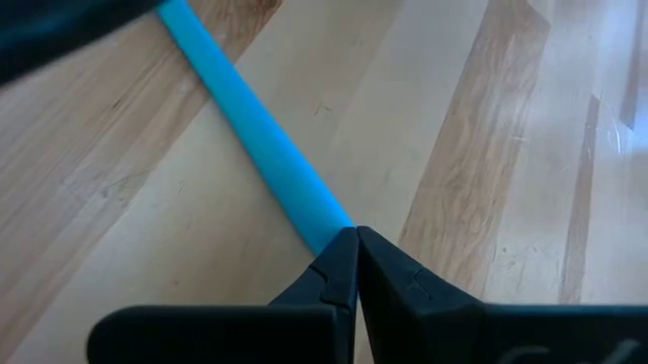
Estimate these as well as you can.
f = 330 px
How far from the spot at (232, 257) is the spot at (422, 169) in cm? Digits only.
8.6
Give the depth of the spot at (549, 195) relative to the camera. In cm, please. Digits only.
17.0
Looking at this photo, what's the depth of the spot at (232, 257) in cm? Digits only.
10.4
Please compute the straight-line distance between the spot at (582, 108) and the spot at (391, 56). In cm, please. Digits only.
13.8
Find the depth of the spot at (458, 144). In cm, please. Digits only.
15.2
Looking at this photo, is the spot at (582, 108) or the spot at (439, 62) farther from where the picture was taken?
spot at (582, 108)
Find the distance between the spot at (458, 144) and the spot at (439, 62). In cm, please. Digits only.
4.2
